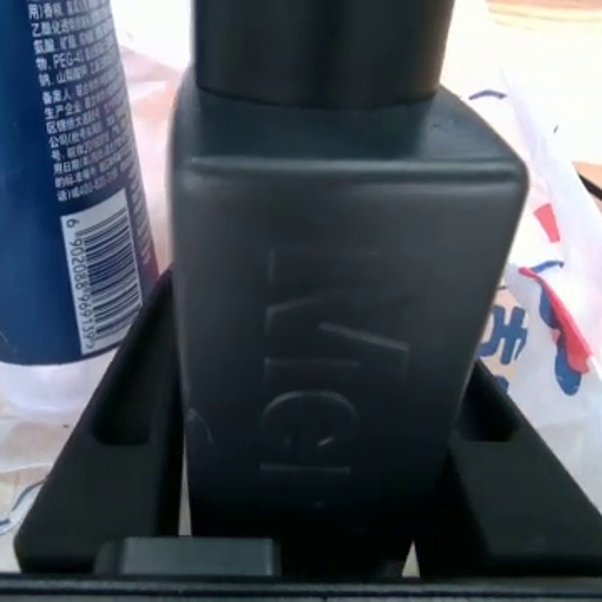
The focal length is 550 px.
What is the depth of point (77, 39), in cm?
10.6
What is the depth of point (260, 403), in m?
0.067
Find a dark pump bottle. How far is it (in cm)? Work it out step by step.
Position in the image: (348, 184)
Opposite edges: (176, 267), (500, 267)
Size in the image = 500 - 176 = 324 px
Real size ≈ 3.4 cm
Depth = focal length × real size / size in the image = 550 × 3.4 / 324 = 5.8 cm
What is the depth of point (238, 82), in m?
0.062
